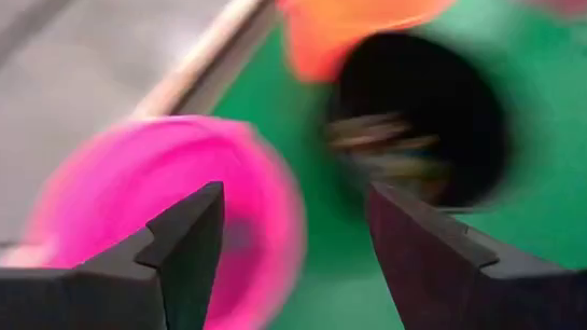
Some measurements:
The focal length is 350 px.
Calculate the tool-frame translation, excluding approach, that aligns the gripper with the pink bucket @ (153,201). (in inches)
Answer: left 4.2 in, then down 3.6 in
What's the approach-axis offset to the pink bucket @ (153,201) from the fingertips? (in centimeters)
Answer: 15.8 cm
